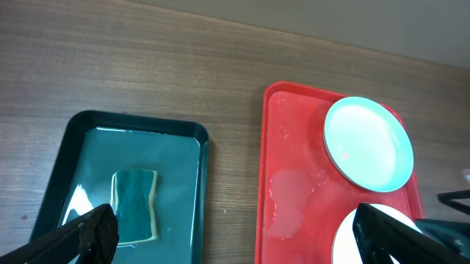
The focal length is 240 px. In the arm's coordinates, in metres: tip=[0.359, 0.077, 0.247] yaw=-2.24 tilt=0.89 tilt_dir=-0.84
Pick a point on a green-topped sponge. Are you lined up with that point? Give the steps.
Green-topped sponge: at (134, 182)
Spot straight below the gripper: (195, 231)
Offset right in the image ≈ -0.083 m
Offset up in the image ≈ 0.055 m
Image right, in the arm's axes = (cos(yaw), sin(yaw)) = (cos(-2.24), sin(-2.24)) = (-0.620, -0.784)
Image up, in the arm's axes = (-sin(yaw), cos(yaw)) = (0.784, -0.620)
Move = offset right · image right + offset up · image up = -0.083 · (-0.620, -0.784) + 0.055 · (0.784, -0.620) = (0.095, 0.031) m
Target = tip + move = (0.359, 0.077) + (0.095, 0.031) = (0.454, 0.108) m
Distance to move = √(0.095² + 0.031²) = 0.100 m
Lined up (within 0.02 m)? 0.100 ≥ 0.02, so no
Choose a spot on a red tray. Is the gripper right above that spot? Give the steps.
Red tray: at (309, 197)
Spot straight below the gripper: (195, 231)
Offset right in the image ≈ 0.178 m
Offset up in the image ≈ 0.053 m
Image right, in the arm's axes = (cos(yaw), sin(yaw)) = (cos(-2.24), sin(-2.24)) = (-0.620, -0.784)
Image up, in the arm's axes = (-sin(yaw), cos(yaw)) = (0.784, -0.620)
Move = offset right · image right + offset up · image up = 0.178 · (-0.620, -0.784) + 0.053 · (0.784, -0.620) = (-0.069, -0.172) m
Target = tip + move = (0.359, 0.077) + (-0.069, -0.172) = (0.290, -0.095) m
Distance to move = √((-0.069)² + (-0.172)²) = 0.185 m
Lined up (within 0.02 m)? 0.185 ≥ 0.02, so no
